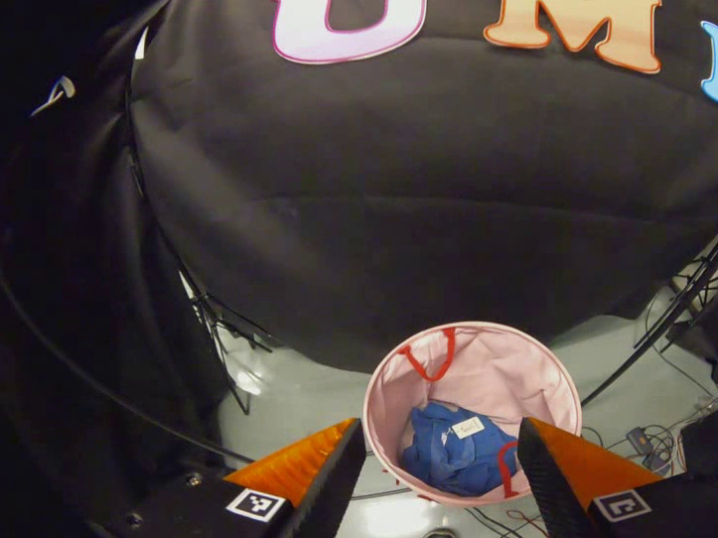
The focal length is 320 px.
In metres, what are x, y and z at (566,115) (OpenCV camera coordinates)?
(0.329, -0.321, 0.404)

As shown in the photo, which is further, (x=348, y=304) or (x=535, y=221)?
(x=348, y=304)

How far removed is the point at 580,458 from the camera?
85mm

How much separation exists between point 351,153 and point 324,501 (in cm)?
56.4

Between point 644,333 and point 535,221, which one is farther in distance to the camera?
point 644,333

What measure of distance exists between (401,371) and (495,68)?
2.069 ft

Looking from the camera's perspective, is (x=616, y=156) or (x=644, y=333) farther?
(x=644, y=333)

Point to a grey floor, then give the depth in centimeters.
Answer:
(275, 402), 103.1 centimeters

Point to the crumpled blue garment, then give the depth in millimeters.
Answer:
(449,452), 564 millimeters

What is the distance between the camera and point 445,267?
26.87 inches

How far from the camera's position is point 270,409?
39.86 inches

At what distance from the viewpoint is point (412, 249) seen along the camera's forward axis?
0.66 meters

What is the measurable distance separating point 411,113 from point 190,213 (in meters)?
0.54

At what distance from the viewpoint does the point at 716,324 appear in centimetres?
59.4

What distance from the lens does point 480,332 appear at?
577 millimetres

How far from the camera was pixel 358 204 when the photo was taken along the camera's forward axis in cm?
61.3

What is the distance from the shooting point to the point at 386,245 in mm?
665

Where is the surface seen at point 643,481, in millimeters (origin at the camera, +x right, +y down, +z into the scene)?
(98, 90, 53)

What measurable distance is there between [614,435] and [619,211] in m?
0.84
